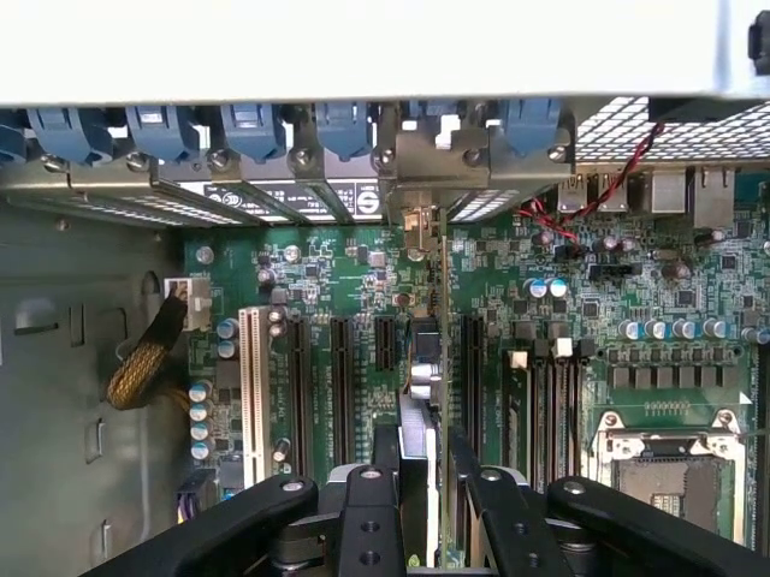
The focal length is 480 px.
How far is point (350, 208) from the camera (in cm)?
17.6
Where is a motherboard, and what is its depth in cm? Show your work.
Location: (603, 363)
Edge pixels: (189, 360), (760, 360)
Size in pixels = 760 - 189 = 571 px
Actual size ≈ 27.5 cm
Distance = focal length · actual size / size in pixels = 480 · 27.5 / 571 = 23.1 cm
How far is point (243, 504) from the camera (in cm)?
9.3
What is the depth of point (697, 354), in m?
0.223
